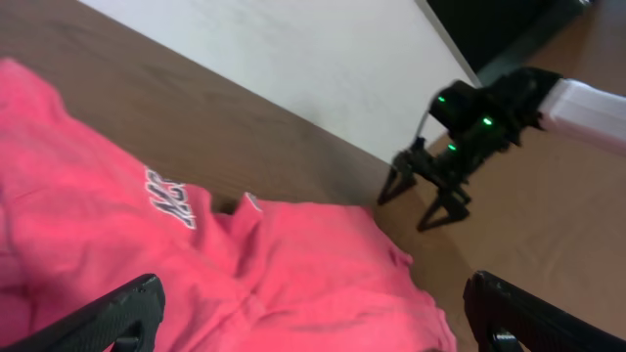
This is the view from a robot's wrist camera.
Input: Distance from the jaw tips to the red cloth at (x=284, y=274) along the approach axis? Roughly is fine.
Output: approx. 21 cm
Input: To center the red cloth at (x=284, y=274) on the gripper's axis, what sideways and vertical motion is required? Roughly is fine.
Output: 4 cm left, 19 cm down
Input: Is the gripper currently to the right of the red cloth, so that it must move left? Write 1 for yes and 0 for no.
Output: 1
